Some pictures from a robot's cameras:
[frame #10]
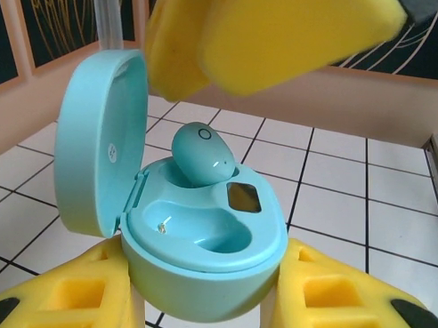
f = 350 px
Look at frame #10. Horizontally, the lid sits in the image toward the left.
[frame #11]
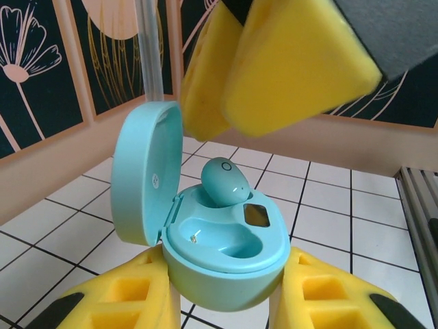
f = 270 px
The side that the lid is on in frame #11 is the left.
